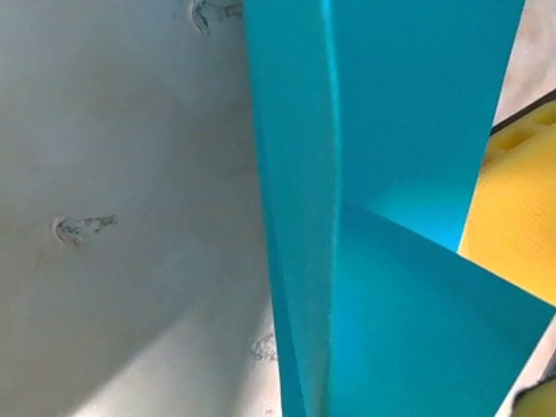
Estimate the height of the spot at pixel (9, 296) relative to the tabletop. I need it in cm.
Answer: 0.0 cm
